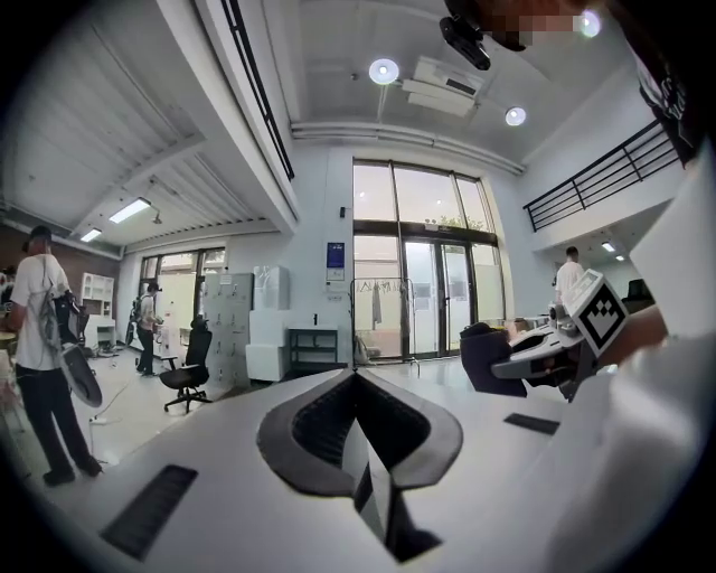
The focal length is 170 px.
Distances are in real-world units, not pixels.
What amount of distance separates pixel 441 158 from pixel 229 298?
4960mm

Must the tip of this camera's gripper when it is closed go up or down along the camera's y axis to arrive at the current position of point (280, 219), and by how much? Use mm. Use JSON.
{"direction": "up", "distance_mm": 1007}

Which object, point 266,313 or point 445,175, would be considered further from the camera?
point 445,175

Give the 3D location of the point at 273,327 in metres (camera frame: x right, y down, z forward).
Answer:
(-1.026, 0.535, 2.081)

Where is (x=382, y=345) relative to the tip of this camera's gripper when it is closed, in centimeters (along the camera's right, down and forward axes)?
(50.7, 93.8, 263.8)

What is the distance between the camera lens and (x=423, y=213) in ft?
10.10

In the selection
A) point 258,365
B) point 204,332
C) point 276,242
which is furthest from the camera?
point 276,242

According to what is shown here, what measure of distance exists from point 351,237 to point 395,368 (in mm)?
2250

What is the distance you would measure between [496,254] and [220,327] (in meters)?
5.41

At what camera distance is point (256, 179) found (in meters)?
1.38

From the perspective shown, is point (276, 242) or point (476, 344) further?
point (276, 242)

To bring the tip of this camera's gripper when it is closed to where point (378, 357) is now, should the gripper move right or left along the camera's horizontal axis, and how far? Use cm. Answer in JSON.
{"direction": "right", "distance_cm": 45.2}

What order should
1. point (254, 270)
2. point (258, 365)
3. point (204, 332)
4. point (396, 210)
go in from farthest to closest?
point (396, 210) → point (254, 270) → point (258, 365) → point (204, 332)

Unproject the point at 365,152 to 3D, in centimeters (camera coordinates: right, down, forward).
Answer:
(29.1, -284.6, 302.3)

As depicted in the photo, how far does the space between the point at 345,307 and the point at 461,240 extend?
2.71m

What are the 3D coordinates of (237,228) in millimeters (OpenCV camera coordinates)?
(-2028, -1037, 2598)

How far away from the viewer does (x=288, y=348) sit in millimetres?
2221

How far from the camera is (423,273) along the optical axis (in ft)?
9.76

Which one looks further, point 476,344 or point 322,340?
point 322,340

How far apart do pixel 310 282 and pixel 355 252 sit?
36.60 inches

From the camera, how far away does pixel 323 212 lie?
2.76m

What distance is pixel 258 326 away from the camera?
6.807 ft

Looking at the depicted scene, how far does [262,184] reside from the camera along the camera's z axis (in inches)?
57.93

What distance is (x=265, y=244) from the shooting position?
2.65 meters

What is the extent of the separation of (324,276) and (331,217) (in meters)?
1.04

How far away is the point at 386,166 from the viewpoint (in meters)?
3.18

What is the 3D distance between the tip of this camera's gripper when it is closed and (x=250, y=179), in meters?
1.97
